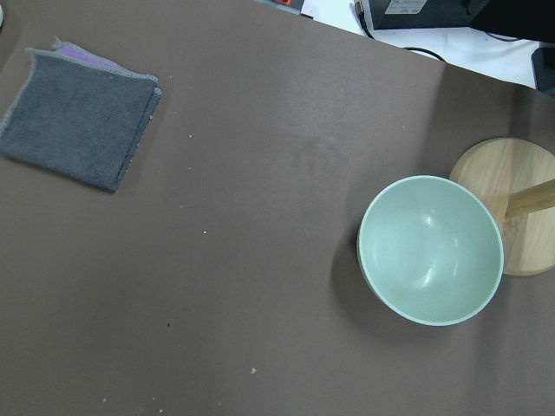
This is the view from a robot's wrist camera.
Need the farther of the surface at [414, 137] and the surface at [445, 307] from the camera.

The surface at [414, 137]

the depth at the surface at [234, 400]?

0.366 meters

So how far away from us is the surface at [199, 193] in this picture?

0.404 meters

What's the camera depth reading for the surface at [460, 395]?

0.388 meters

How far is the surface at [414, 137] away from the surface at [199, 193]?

0.242 meters

